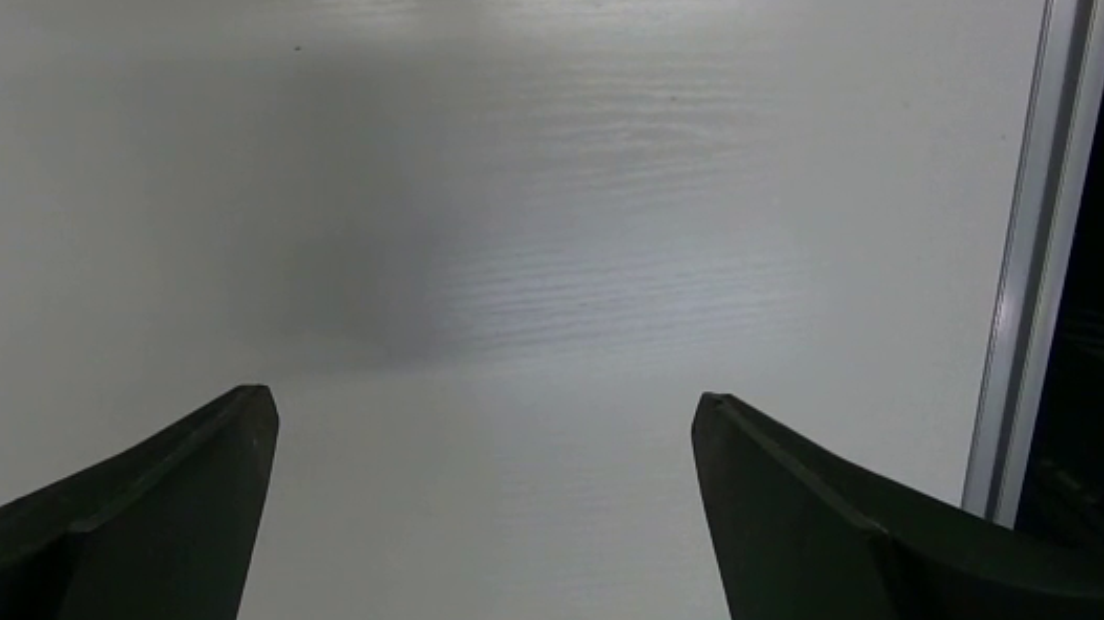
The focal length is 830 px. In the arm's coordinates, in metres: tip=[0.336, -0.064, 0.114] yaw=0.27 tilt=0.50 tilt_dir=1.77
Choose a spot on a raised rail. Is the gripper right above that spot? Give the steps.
Raised rail: at (1044, 151)
Spot straight below the gripper: (464, 214)
Gap right in the picture: about 0.196 m
Gap up in the picture: about 0.018 m
Picture right, in the arm's axes = (cos(yaw), sin(yaw)) = (cos(0.27), sin(0.27)) = (0.964, 0.267)
Picture up, in the arm's axes = (-sin(yaw), cos(yaw)) = (-0.267, 0.964)
Move = gap right * picture right + gap up * picture up = 0.196 * (0.964, 0.267) + 0.018 * (-0.267, 0.964) = (0.184, 0.070) m
New position = tip + move = (0.336, -0.064) + (0.184, 0.070) = (0.520, 0.006) m
Length of the move = sqrt(0.184^2 + 0.070^2) = 0.197 m
Lined up (within 0.02 m)? 0.197 >= 0.02, so no
